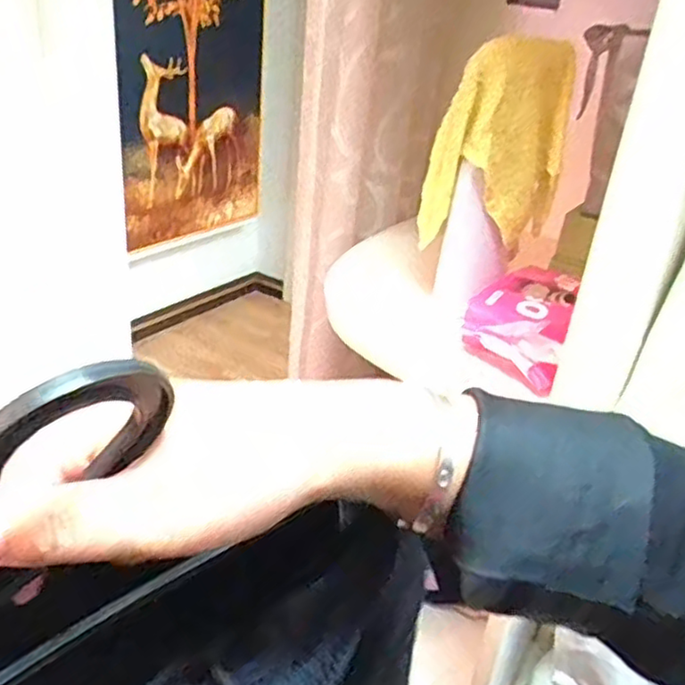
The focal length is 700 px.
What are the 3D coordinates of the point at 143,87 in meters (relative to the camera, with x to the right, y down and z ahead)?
(-0.643, -0.822, 2.245)

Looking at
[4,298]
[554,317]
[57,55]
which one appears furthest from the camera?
[4,298]

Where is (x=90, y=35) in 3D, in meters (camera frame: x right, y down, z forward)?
(-0.600, -0.732, 1.656)

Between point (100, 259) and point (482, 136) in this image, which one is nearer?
point (482, 136)

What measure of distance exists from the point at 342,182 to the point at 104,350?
1.365m

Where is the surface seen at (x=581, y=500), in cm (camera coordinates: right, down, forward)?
(8.6, 5.7, 25.1)

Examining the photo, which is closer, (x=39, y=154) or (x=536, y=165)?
(x=536, y=165)

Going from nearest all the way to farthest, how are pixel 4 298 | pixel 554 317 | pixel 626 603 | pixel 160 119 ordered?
pixel 626 603, pixel 554 317, pixel 4 298, pixel 160 119

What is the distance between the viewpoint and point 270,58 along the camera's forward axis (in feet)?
8.439

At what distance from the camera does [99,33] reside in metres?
1.668

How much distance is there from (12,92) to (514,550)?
5.706ft

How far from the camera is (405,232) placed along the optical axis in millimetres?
754

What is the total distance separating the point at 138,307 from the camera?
2.126 metres

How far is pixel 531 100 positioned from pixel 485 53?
59mm

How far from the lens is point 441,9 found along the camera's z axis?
34.90 inches

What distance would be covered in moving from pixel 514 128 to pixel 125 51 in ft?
6.000

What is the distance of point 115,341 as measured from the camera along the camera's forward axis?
2.058 meters

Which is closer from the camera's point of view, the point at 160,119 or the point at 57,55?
the point at 57,55

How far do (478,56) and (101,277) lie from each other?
154.2 centimetres

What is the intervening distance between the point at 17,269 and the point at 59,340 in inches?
8.89

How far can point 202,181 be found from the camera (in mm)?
2612

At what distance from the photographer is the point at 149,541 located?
21.6cm

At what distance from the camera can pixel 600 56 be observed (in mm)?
722
